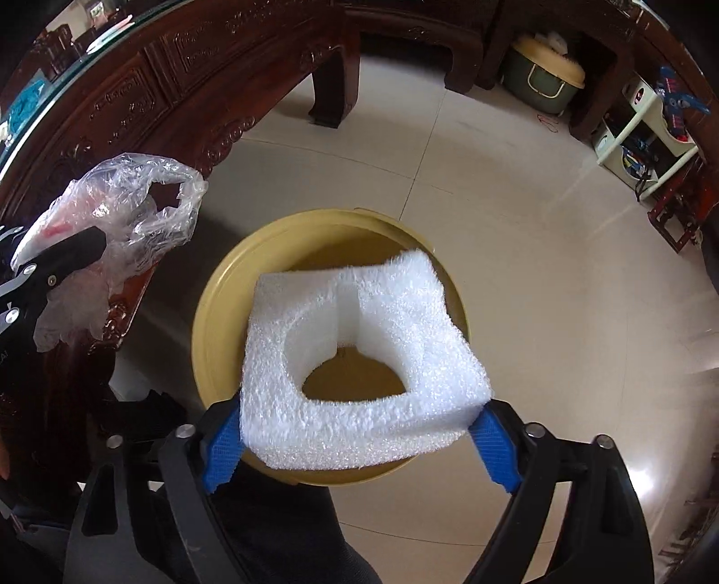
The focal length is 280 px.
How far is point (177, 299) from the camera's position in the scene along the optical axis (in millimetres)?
525

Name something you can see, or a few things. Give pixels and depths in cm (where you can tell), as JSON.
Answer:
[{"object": "yellow bin", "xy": [215, 324], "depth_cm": 26.8}, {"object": "foam block", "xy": [359, 359]}]

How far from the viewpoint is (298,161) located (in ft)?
2.065

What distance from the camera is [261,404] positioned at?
8.2 cm

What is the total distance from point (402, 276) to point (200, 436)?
10.3cm

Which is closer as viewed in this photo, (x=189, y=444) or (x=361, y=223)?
(x=189, y=444)

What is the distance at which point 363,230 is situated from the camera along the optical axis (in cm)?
31.4

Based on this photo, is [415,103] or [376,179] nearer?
[376,179]

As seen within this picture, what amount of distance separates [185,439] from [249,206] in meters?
0.624

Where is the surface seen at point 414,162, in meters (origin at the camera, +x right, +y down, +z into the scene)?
(0.146, -0.360, 0.641)

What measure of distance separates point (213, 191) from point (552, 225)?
0.928 metres

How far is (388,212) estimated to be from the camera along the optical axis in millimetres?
596

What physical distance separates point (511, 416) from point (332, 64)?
708mm

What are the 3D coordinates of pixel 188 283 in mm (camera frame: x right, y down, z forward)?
(-379, -41, 536)

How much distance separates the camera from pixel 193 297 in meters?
0.529

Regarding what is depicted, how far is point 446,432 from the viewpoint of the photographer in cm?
9.3

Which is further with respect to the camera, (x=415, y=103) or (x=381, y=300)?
(x=415, y=103)

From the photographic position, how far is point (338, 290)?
0.120 m
